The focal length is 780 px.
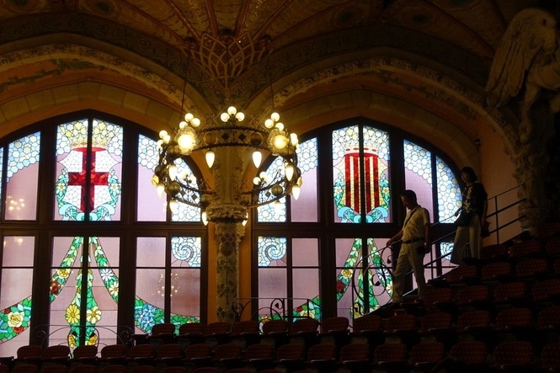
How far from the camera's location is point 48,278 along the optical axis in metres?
13.8

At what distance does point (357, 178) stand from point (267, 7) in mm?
4253

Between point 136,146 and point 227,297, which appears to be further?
point 136,146

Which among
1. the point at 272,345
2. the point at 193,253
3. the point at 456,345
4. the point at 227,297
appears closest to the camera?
the point at 456,345

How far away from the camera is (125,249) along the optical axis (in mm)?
14043

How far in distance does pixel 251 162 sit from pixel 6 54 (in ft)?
15.1

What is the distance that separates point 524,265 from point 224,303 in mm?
4710

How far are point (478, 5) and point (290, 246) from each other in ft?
17.5

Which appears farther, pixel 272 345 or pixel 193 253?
pixel 193 253

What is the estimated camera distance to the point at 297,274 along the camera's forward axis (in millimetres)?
14172

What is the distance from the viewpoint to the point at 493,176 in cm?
1398

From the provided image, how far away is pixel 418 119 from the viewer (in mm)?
14768

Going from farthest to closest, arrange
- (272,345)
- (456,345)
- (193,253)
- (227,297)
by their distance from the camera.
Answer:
(193,253), (227,297), (272,345), (456,345)

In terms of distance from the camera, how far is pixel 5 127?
46.9 feet

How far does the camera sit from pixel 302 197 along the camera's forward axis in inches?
572

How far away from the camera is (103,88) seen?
14.3 metres

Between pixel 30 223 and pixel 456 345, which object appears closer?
pixel 456 345

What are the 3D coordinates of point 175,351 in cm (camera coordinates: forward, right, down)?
(977, -131, 207)

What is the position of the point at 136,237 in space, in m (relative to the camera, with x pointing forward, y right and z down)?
(14.11, -2.60, 0.91)

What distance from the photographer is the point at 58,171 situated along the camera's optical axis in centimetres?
1430

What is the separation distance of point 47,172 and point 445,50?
730cm

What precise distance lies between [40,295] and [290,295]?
173 inches

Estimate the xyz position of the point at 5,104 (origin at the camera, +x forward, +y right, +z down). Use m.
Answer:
(14.18, -4.97, -1.48)
